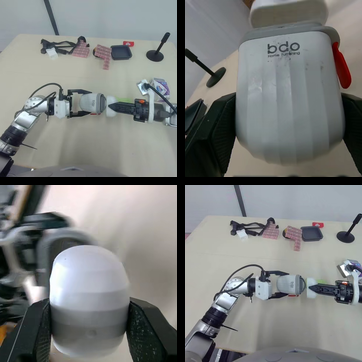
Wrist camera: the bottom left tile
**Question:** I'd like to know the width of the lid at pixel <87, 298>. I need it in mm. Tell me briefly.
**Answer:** The width across the lid at pixel <87, 298> works out to 40 mm.

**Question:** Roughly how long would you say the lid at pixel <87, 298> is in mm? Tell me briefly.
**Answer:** The estimate for the length of the lid at pixel <87, 298> is 59 mm.

